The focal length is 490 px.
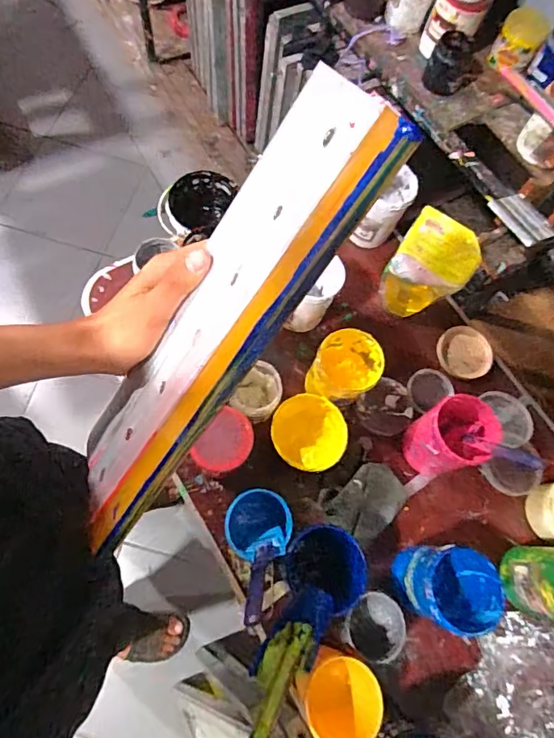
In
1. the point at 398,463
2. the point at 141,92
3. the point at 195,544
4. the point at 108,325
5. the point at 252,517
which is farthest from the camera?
the point at 141,92

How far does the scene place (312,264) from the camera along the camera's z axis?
0.769 ft

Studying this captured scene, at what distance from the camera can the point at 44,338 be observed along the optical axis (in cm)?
35.1

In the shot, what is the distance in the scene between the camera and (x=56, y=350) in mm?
351

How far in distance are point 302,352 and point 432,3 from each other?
77.5 cm

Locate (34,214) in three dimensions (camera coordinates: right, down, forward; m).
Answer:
(-0.838, -0.542, 1.631)

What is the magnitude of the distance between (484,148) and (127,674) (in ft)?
4.913

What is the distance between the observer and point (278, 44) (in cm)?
120.1

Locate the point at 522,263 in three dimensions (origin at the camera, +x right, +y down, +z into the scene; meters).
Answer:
(0.458, -0.202, 0.884)

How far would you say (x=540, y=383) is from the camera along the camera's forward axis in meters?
1.519

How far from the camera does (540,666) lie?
69.9 centimetres

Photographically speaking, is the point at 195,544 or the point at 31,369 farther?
the point at 195,544

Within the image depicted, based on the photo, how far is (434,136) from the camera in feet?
3.132

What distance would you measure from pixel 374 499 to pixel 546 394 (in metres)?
1.012

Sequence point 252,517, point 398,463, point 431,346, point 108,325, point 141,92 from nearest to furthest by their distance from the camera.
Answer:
1. point 108,325
2. point 252,517
3. point 398,463
4. point 431,346
5. point 141,92

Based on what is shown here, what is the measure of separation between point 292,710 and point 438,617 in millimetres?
220

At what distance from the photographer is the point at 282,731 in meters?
0.663

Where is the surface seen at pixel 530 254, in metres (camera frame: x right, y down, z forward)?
(0.473, -0.218, 0.879)

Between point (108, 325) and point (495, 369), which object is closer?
point (108, 325)

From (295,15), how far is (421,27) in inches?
13.13

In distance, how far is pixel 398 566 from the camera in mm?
734

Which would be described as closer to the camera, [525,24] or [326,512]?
[326,512]

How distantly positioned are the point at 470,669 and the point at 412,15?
46.90 inches
